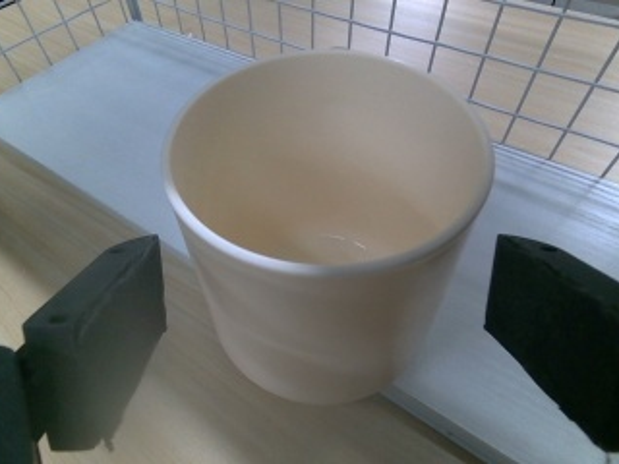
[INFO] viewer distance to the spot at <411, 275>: 3.7 inches
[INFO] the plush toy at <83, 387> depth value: No plush toy in this image
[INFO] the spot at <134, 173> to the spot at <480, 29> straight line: 11.8 inches
